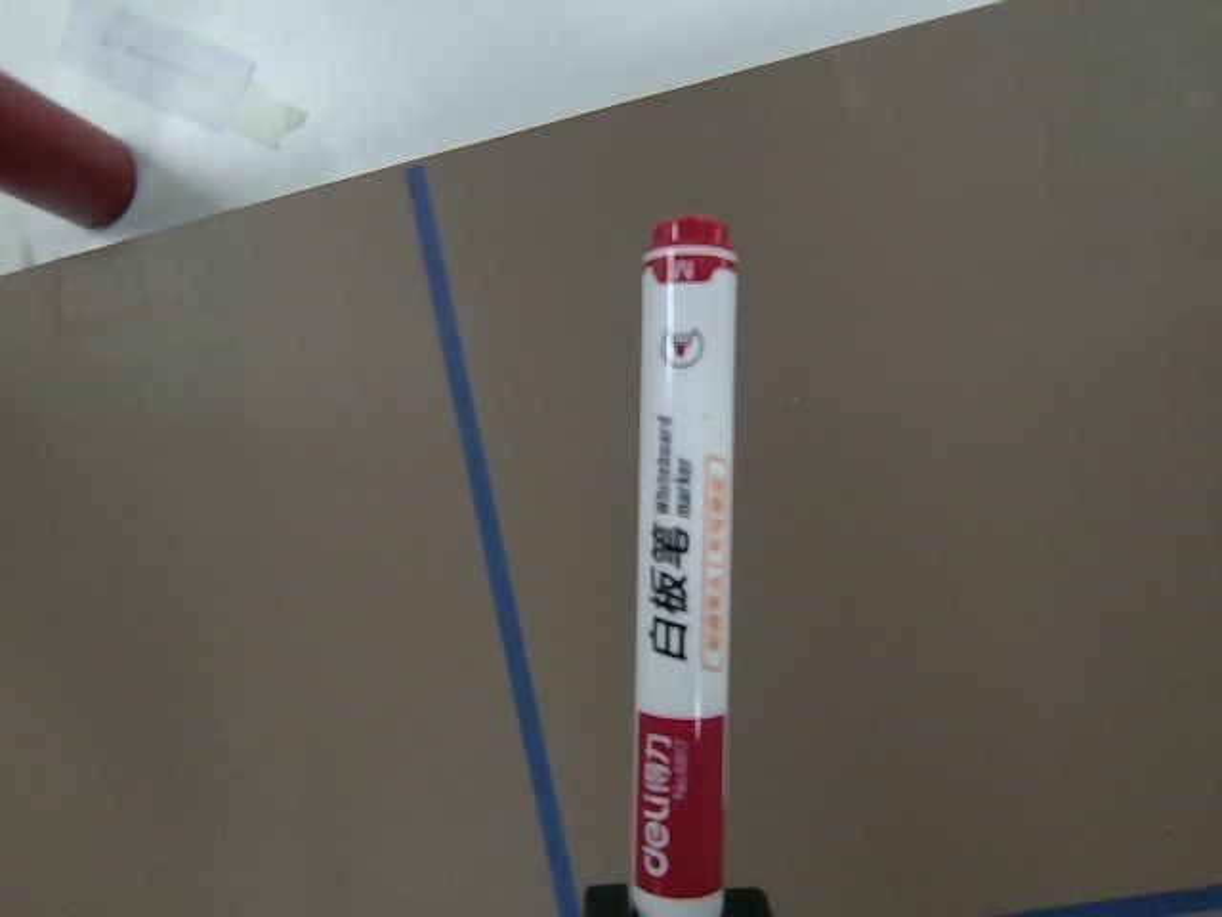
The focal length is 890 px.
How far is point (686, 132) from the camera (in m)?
0.412
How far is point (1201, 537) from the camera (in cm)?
36.9
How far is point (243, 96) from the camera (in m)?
0.533
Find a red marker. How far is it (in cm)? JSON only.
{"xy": [690, 285], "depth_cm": 11.8}
